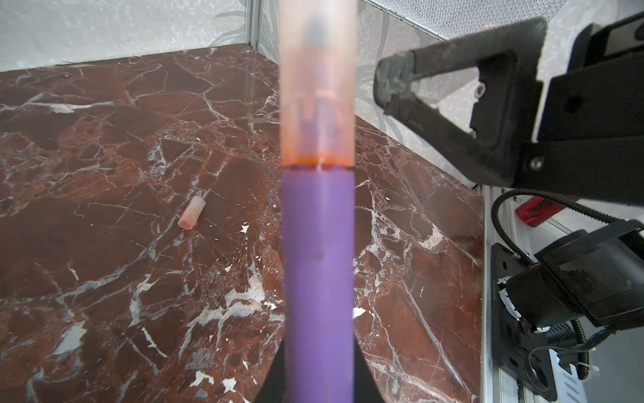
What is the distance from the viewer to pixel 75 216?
8.94 inches

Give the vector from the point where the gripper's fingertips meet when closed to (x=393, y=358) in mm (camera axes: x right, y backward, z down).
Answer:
(24, 24, -5)

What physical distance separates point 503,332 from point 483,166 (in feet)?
0.955

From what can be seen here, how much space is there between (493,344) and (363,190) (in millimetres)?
253

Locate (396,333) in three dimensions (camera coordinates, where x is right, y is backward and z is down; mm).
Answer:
(85, -253, 140)

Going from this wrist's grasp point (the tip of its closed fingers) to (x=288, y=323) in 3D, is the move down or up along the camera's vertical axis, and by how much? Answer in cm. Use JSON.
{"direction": "up", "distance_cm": 2.8}

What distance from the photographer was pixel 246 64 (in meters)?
0.542

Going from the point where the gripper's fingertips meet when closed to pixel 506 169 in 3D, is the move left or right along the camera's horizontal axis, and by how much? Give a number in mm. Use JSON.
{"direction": "right", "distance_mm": 89}

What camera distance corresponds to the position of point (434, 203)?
1.408 feet

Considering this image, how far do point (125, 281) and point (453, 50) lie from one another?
0.288 meters

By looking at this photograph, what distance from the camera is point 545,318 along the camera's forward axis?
0.280 metres

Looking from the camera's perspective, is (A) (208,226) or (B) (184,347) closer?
(B) (184,347)

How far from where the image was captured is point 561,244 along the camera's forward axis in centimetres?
25.2

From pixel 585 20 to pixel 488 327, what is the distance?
0.481 metres

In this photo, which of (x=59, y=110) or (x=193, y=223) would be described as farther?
(x=59, y=110)

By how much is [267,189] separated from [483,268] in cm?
35.6

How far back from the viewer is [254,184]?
32.4 cm

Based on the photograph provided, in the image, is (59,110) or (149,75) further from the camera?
(149,75)

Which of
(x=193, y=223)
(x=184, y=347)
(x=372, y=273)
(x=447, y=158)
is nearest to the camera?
(x=447, y=158)

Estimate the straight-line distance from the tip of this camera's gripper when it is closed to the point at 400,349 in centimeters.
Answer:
19.9

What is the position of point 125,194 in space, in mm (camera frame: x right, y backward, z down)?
(-223, -257, -6)

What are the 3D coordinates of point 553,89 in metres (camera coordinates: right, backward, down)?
(0.109, -0.106, -0.048)

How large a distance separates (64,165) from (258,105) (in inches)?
11.53

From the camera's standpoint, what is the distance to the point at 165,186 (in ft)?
0.913

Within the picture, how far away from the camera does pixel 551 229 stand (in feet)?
1.601

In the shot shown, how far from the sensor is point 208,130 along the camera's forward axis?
36.3 centimetres

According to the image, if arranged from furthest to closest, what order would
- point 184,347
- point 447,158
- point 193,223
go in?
point 193,223 → point 184,347 → point 447,158
